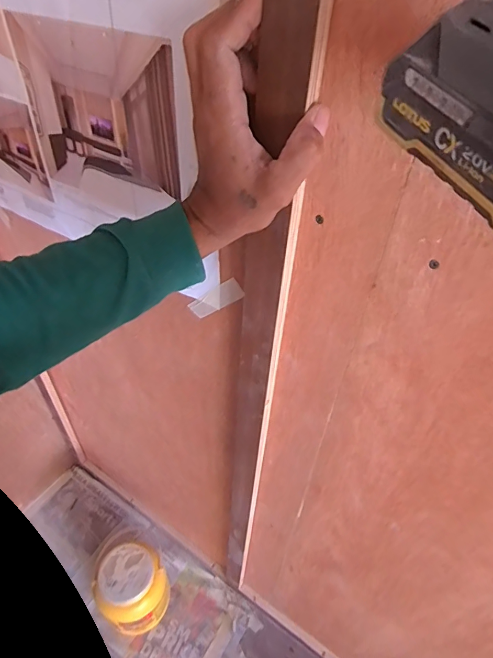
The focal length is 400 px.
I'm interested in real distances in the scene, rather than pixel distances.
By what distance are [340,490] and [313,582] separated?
32.4cm

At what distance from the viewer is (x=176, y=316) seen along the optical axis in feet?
1.773

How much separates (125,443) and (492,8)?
3.218ft

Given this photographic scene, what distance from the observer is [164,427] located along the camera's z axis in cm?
78.4

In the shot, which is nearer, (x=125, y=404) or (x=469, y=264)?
(x=469, y=264)

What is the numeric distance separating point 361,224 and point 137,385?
0.550 m

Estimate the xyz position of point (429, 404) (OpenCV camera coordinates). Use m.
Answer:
(0.174, 0.072, 0.383)

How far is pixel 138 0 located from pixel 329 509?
2.066 feet

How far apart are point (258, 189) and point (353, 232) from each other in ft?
0.290

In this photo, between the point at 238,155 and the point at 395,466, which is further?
the point at 395,466

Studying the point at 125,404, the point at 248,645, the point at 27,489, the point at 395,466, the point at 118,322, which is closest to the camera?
the point at 118,322

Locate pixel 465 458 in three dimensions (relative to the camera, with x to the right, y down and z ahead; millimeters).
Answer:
(212, 126, 392)

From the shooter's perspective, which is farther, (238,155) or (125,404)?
(125,404)

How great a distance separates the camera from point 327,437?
1.640 feet

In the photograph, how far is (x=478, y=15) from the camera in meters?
0.145

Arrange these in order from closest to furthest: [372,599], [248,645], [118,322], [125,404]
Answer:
[118,322], [372,599], [125,404], [248,645]

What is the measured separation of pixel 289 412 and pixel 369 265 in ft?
0.803

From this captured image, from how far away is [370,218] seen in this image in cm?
31.4

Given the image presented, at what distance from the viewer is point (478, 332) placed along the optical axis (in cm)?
31.6

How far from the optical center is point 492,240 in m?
0.274

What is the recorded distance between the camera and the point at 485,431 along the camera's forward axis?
364 mm

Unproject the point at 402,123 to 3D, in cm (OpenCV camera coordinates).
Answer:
(7.2, -9.5, 18.7)

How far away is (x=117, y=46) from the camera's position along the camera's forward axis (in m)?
0.351
